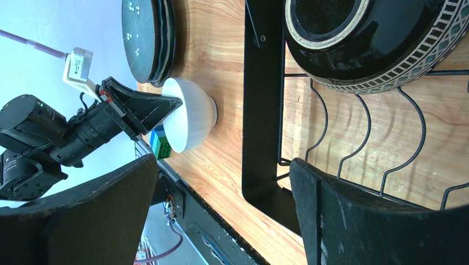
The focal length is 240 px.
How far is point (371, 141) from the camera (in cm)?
20.3
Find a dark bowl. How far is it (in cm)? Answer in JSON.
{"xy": [366, 44], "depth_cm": 12.5}
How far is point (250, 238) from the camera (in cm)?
36.6
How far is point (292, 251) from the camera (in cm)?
29.8
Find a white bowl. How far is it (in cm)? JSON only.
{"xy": [188, 124], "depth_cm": 32.9}
